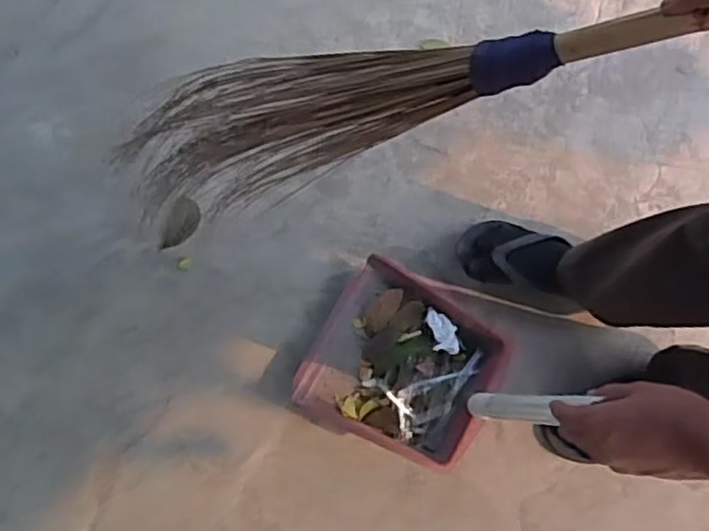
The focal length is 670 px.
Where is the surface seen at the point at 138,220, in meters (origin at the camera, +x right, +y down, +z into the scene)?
(-0.358, -0.075, 1.115)

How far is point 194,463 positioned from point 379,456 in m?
0.290

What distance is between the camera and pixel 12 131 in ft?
3.759

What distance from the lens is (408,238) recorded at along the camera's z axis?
44.77 inches

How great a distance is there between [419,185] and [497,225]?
14.7 centimetres

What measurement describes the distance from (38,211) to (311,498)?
2.113 ft

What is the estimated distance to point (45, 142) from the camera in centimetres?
114.0

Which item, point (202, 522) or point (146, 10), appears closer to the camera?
point (202, 522)

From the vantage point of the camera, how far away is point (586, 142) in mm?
1172

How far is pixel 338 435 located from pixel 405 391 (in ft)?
0.441

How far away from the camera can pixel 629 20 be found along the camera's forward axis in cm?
53.9

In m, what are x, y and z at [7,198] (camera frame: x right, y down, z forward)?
(-0.575, -0.111, 1.115)

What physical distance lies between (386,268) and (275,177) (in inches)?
10.20

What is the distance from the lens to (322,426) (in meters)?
1.047

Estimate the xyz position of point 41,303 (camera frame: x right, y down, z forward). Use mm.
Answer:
(-496, 61, 1069)

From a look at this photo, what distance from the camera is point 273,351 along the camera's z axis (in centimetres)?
107.1

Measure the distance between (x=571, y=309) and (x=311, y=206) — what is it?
0.464 m

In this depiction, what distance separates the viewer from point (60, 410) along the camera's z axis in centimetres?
104.5

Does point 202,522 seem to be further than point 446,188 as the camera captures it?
No

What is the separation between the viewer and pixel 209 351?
1076mm

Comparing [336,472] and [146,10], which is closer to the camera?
[336,472]
